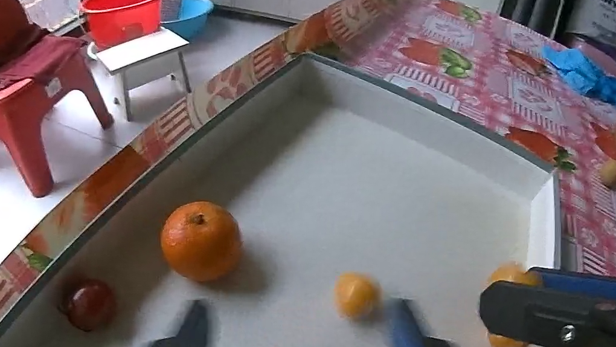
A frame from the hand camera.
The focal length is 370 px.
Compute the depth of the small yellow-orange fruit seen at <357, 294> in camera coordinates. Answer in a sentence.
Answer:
The distance between the lens and the small yellow-orange fruit seen at <357, 294> is 16.5 cm.
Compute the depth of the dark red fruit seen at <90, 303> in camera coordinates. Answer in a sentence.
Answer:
The distance between the lens and the dark red fruit seen at <90, 303> is 14.2 cm.
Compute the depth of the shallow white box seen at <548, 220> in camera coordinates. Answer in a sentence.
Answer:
The distance between the lens and the shallow white box seen at <548, 220> is 20.0 cm.
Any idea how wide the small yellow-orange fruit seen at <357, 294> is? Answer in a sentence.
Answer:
The physical width of the small yellow-orange fruit seen at <357, 294> comes out to 2.3 cm.
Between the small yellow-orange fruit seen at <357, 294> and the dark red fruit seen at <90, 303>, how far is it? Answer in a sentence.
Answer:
The small yellow-orange fruit seen at <357, 294> lies at a distance from the dark red fruit seen at <90, 303> of about 12.1 cm.
